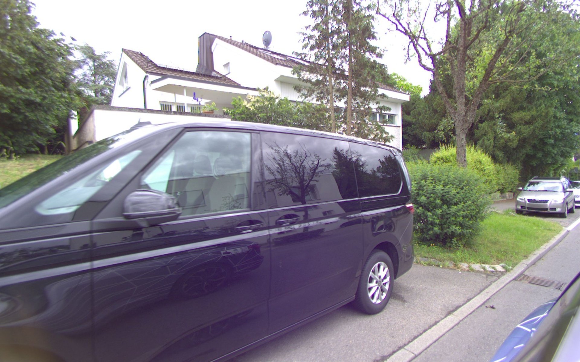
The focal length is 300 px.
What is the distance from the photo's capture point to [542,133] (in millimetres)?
20482

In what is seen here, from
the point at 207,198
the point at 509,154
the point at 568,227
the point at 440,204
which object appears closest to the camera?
the point at 207,198

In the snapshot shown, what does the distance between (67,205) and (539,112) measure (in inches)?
897

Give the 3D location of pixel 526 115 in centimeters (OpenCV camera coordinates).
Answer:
(1393, -349, 1735)

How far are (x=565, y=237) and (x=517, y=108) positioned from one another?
46.8 feet

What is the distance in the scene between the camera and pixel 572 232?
8.27m

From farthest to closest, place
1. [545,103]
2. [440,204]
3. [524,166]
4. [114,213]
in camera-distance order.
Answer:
[524,166] → [545,103] → [440,204] → [114,213]

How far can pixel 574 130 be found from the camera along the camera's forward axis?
64.5 feet

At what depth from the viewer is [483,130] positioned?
17.6 metres

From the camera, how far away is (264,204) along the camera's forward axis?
3963mm

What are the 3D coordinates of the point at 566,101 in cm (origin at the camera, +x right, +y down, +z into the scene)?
(1957, -509, 2091)

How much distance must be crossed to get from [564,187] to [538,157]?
9.16 metres

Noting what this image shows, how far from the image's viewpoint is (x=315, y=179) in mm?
3180

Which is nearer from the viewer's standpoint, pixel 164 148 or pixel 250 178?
pixel 164 148

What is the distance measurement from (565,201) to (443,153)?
15.4 ft

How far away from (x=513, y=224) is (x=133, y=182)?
920 cm

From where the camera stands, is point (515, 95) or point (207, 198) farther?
point (515, 95)

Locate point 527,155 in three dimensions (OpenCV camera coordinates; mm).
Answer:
(17283, -1526, 21468)

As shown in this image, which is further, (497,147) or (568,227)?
(497,147)

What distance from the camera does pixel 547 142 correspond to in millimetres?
20768

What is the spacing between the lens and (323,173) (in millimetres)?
3050

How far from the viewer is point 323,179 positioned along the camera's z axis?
3.12m

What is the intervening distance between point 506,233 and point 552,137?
18.9 meters
